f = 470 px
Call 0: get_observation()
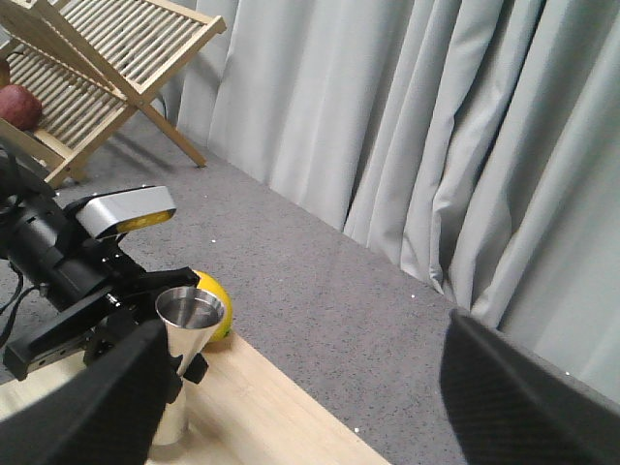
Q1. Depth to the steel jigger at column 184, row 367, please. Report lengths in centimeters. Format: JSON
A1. {"answer_cm": 34}

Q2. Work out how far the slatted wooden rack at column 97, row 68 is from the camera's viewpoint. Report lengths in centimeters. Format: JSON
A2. {"answer_cm": 68}

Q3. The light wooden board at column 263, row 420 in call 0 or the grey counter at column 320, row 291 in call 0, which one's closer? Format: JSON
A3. {"answer": "light wooden board"}

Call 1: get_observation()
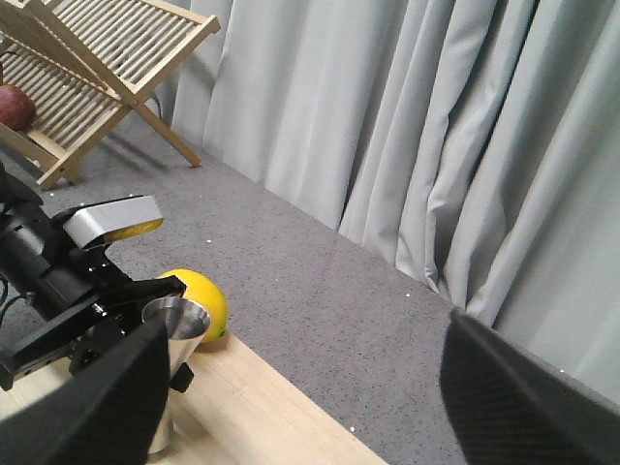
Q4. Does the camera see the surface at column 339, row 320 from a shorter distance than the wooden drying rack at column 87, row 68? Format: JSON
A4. {"answer": true}

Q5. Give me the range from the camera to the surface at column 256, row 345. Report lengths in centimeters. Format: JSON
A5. {"answer_cm": 53}

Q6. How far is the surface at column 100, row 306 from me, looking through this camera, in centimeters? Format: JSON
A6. {"answer_cm": 34}

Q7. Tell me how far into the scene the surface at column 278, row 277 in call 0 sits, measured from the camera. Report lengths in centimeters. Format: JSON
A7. {"answer_cm": 66}

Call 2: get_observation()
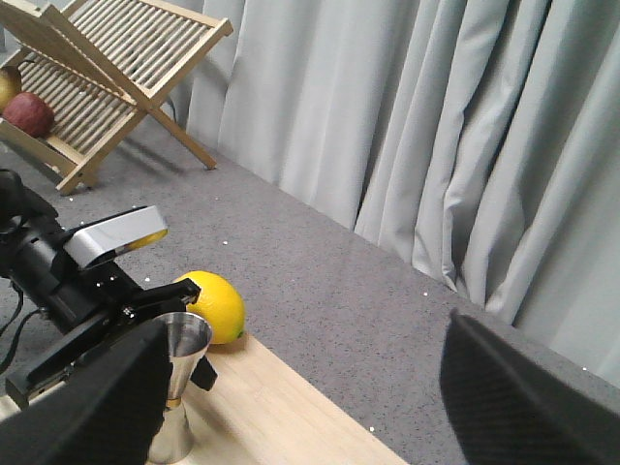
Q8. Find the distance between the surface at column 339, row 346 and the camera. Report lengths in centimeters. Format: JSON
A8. {"answer_cm": 55}

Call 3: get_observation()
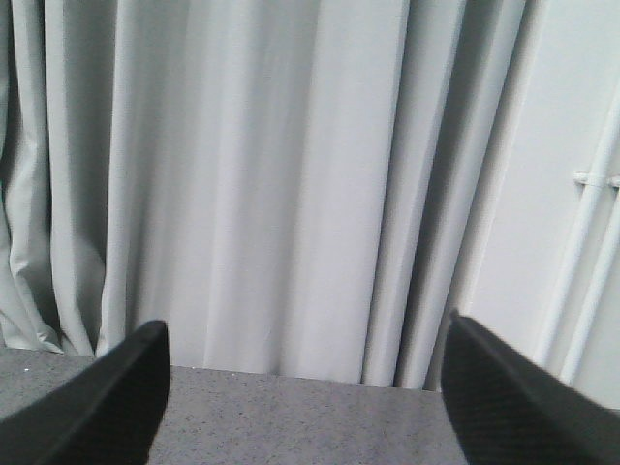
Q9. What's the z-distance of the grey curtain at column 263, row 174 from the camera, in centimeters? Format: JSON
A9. {"answer_cm": 63}

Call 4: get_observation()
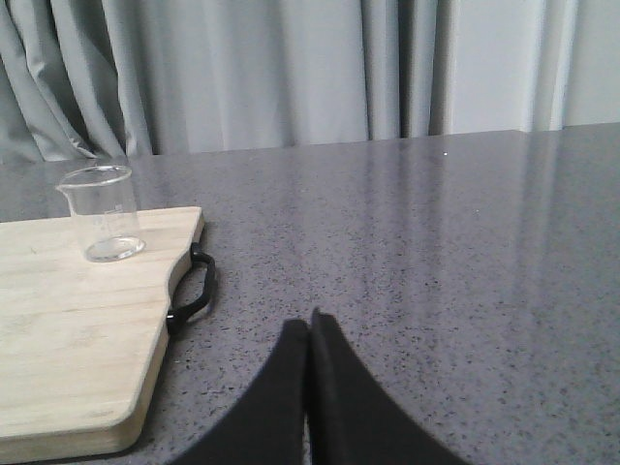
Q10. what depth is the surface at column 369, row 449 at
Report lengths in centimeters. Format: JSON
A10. {"answer_cm": 6}

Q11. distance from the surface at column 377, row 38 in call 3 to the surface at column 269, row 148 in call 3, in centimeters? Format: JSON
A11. {"answer_cm": 19}

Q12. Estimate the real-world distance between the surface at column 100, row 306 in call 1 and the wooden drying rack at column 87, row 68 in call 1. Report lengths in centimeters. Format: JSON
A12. {"answer_cm": 49}

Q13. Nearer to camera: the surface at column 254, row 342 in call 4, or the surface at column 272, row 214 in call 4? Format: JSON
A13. {"answer": "surface at column 254, row 342 in call 4"}

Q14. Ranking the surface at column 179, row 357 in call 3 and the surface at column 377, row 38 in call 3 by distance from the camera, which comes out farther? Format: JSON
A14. {"answer": "surface at column 179, row 357 in call 3"}

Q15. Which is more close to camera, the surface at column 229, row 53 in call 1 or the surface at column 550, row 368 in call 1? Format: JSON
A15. {"answer": "surface at column 550, row 368 in call 1"}

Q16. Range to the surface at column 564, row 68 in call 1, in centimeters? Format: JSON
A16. {"answer_cm": 56}

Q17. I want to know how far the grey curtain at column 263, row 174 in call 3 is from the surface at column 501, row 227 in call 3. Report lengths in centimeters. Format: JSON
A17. {"answer_cm": 33}

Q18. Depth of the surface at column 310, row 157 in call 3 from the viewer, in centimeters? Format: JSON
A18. {"answer_cm": 64}

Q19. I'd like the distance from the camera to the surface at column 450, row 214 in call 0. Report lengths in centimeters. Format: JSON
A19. {"answer_cm": 66}

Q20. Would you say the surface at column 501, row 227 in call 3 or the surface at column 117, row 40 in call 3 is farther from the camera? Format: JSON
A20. {"answer": "surface at column 501, row 227 in call 3"}

